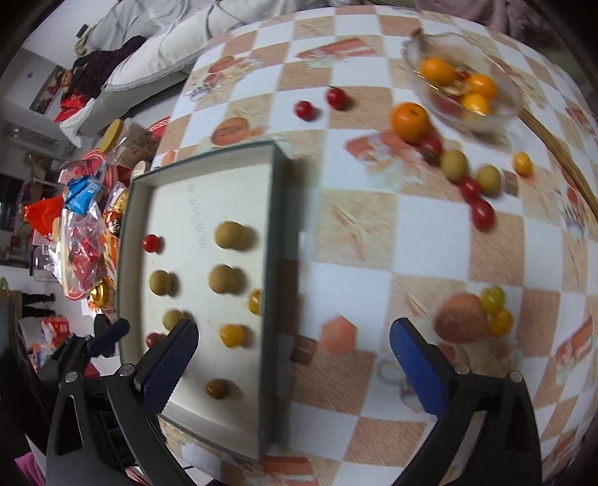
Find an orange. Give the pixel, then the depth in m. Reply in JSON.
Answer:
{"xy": [410, 121], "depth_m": 0.145}

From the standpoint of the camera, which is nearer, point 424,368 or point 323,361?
point 424,368

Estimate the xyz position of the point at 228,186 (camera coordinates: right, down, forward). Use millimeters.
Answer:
(-66, -69, 219)

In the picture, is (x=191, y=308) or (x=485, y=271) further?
(x=191, y=308)

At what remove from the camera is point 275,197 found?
179mm

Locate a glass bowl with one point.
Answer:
(497, 111)

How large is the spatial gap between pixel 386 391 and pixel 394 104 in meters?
0.264

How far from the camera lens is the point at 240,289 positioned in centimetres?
20.2

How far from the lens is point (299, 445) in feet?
0.555

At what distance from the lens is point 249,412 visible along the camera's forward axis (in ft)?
0.614

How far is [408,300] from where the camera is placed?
0.159 m

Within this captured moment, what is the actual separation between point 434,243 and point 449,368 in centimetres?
11.9

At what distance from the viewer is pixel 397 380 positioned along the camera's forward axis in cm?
15.3

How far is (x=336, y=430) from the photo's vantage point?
0.162 m

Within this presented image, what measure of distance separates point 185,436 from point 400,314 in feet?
0.984

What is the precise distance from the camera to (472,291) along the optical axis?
0.462 ft

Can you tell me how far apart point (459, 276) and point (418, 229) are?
2.01 inches

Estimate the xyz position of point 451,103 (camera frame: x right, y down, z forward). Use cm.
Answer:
(12.5, -12.0, 11.9)
